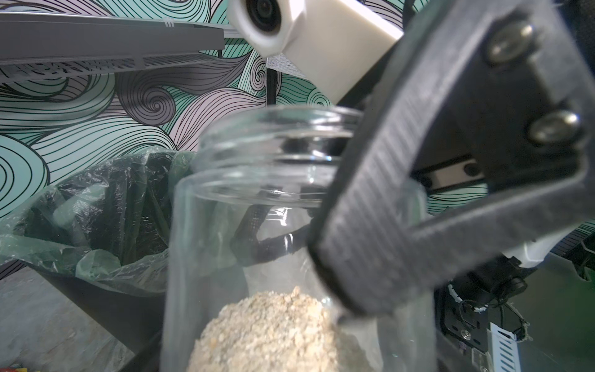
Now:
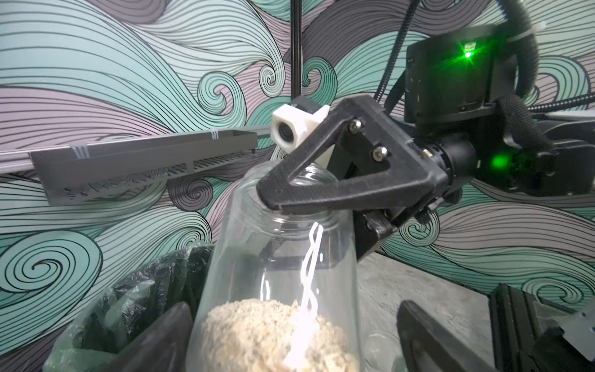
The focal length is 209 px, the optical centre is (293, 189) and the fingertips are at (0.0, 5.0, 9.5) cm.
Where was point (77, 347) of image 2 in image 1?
[19, 235]
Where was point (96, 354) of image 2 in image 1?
[44, 243]
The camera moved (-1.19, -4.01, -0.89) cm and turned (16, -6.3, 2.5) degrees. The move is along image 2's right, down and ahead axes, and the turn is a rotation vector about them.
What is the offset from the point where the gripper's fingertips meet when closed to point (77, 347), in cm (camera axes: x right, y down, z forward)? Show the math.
In image 1: (19, 235)
Lens distortion: small, but non-square pixels can throw off triangulation
Depth ≈ 20.2 cm
Right of the camera ≈ -21.0 cm
Down from the camera ≈ 14.4 cm
Offset = (right, down, depth) - fingertips = (-21.0, 14.4, 20.2) - (0.0, 5.0, 9.5) = (-21.0, 9.4, 10.7) cm
Between the fingers? no
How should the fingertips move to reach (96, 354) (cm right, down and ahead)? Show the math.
In image 1: (44, 243)
Lens distortion: small, but non-square pixels can throw off triangulation
Depth ≈ 20.0 cm
Right of the camera ≈ -19.0 cm
Down from the camera ≈ 14.8 cm
Offset = (right, down, depth) - fingertips = (-19.0, 14.8, 20.0) - (0.0, 5.0, 9.5) = (-19.0, 9.8, 10.5) cm
Between the fingers? no
